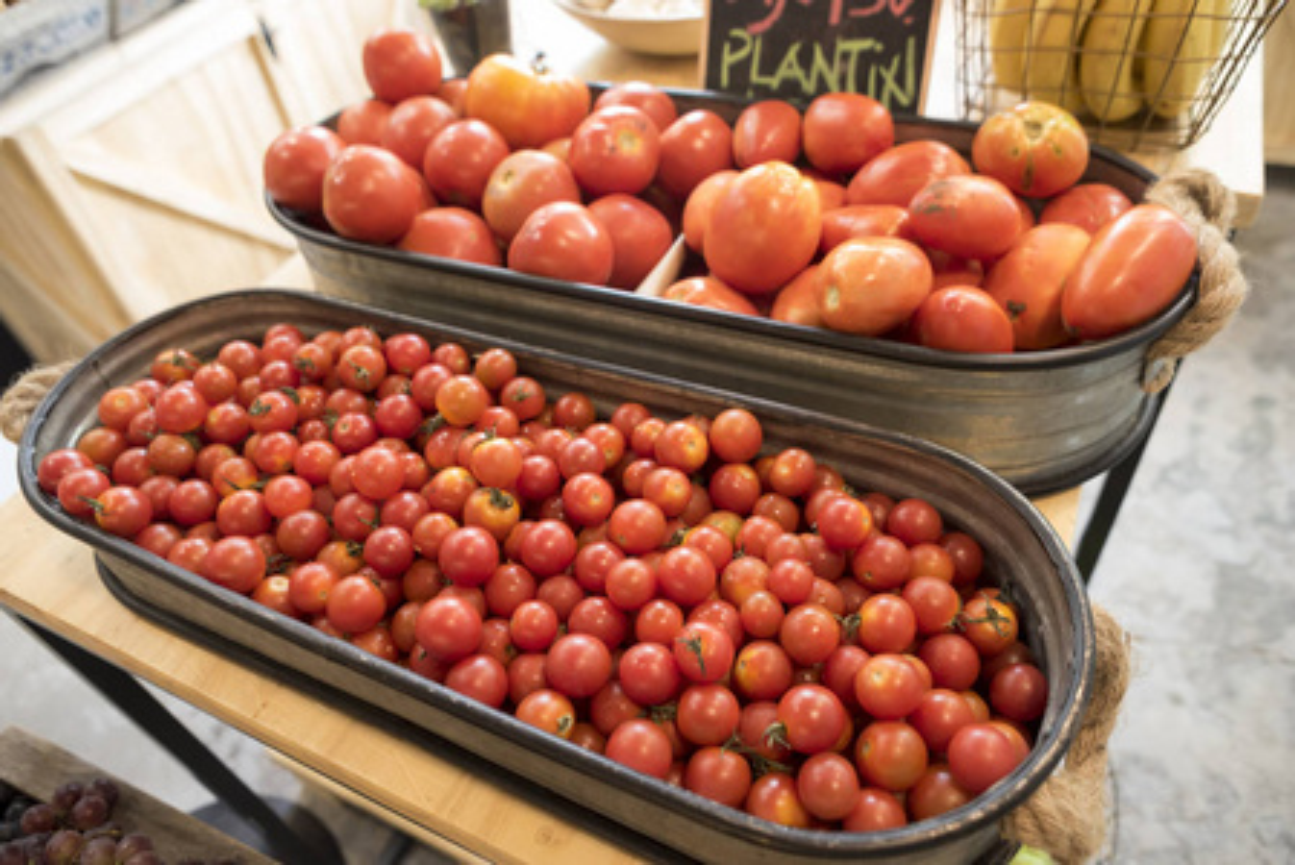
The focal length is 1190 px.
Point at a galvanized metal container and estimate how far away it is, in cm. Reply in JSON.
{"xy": [785, 358], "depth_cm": 62.5}
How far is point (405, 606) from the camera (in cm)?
58.8
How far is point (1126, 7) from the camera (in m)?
0.731
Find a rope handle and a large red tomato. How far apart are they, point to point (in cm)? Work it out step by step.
Rope handle: at (1212, 269), depth ~ 59.7 cm
Large red tomato: at (1129, 272), depth ~ 58.2 cm
Difference across the image ~ 4.8 cm
Depth difference = 59.7 - 58.2 = 1.5 cm
Straight-line distance = sqrt(difference across the image**2 + depth difference**2) = sqrt(4.8**2 + 1.5**2) = 5.0 cm
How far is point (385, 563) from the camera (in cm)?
59.3
